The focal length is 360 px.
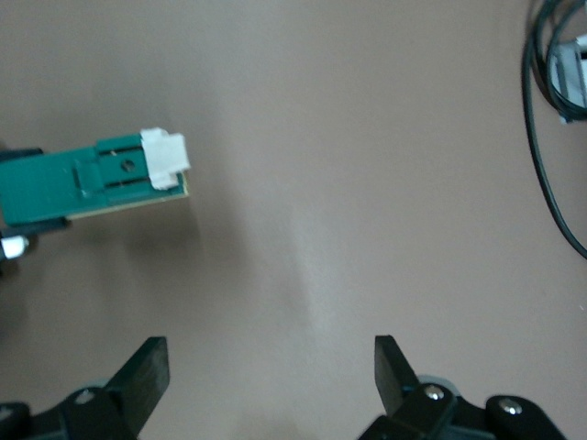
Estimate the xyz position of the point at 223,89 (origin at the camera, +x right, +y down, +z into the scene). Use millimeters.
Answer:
(-60, -110, 293)

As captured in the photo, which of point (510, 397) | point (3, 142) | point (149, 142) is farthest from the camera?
point (3, 142)

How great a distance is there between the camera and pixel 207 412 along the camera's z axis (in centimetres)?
28.4

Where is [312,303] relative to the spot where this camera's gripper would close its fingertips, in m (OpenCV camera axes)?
(0.025, 0.010, 0.136)

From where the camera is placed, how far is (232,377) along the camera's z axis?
0.288 m

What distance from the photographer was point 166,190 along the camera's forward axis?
25.1cm

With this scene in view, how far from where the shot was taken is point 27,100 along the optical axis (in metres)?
0.270

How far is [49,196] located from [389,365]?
243mm

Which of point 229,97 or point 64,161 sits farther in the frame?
point 229,97

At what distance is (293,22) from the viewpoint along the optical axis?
304 mm

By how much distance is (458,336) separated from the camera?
0.320 metres

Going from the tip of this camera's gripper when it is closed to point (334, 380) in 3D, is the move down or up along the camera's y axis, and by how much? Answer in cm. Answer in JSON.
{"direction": "down", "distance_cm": 7.6}

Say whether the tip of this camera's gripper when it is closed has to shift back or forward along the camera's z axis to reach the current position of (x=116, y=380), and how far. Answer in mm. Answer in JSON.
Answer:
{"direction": "back", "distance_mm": 48}

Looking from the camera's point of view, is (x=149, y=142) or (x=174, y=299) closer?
(x=149, y=142)

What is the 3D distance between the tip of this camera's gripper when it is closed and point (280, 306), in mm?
132

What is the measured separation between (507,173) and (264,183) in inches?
9.03

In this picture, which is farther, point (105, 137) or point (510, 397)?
point (105, 137)

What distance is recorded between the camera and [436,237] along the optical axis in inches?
12.56

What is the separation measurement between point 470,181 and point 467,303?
0.112m

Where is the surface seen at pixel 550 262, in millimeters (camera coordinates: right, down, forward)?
(245, 40, 338)

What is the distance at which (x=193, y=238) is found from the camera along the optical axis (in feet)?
0.939

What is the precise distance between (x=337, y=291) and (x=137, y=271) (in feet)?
0.539

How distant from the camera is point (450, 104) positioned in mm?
325

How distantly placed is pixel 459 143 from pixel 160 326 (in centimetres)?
30.5

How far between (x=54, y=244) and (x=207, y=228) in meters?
0.116

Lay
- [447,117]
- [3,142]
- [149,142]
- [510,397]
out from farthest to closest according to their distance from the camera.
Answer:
[447,117]
[3,142]
[149,142]
[510,397]

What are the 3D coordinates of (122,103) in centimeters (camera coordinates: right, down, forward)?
(-13.8, -9.4, 28.1)
